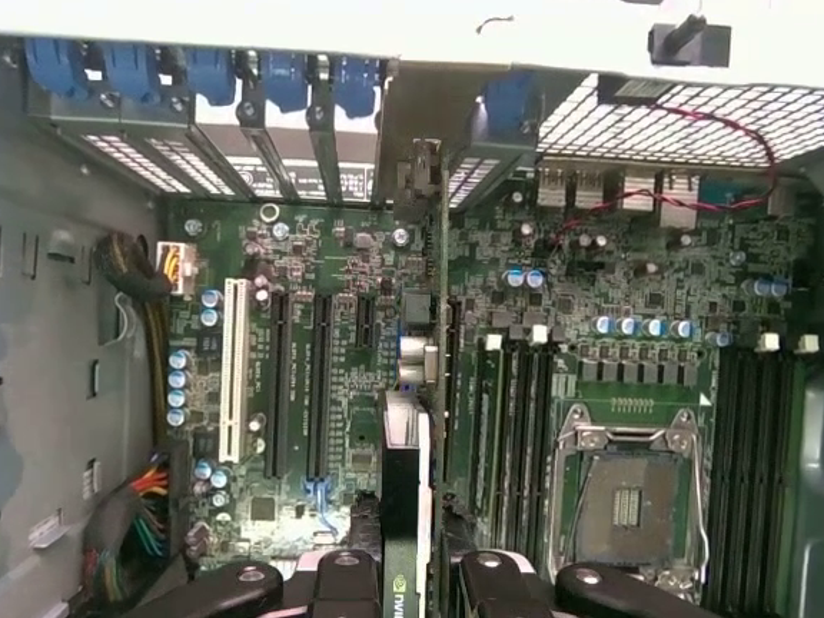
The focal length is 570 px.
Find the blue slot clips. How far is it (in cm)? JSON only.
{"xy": [281, 83], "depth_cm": 15.2}
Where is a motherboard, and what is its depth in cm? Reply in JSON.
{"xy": [610, 293], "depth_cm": 27.9}
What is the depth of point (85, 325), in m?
0.207
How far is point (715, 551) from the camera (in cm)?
28.4
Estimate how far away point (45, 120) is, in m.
0.164
